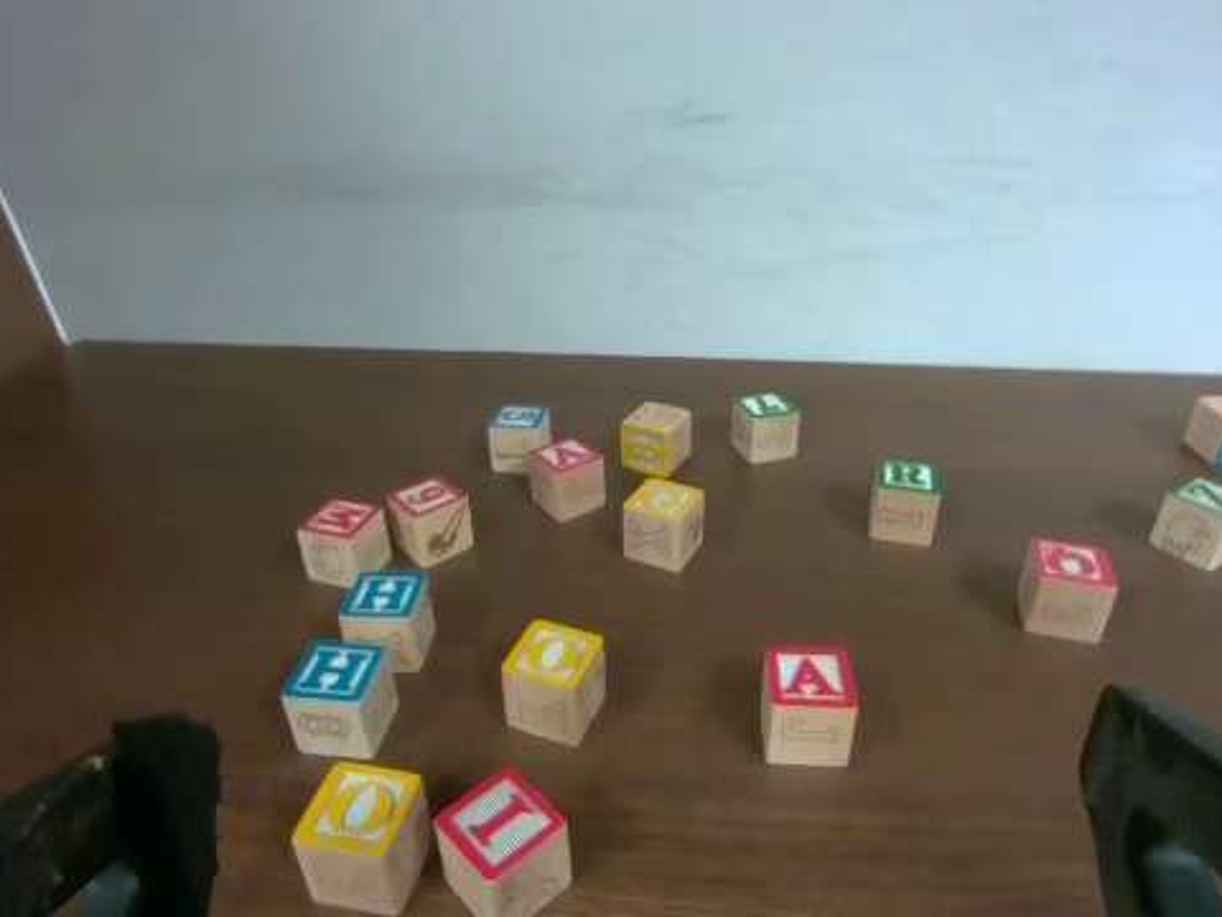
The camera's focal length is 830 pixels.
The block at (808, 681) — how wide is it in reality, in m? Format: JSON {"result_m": 0.032}
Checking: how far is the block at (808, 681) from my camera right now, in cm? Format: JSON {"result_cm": 29.6}
